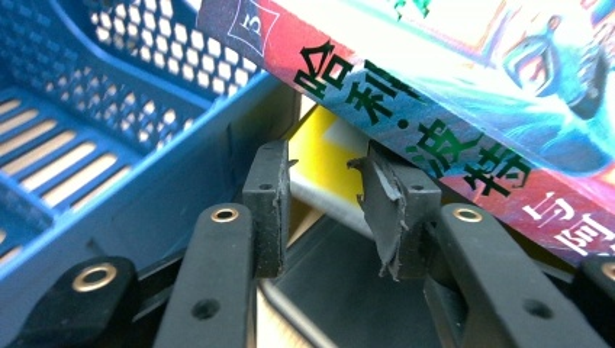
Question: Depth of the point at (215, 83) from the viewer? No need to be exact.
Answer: 27 centimetres

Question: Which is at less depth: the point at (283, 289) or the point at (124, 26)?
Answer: the point at (283, 289)

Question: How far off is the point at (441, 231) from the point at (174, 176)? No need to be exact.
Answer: 12 centimetres

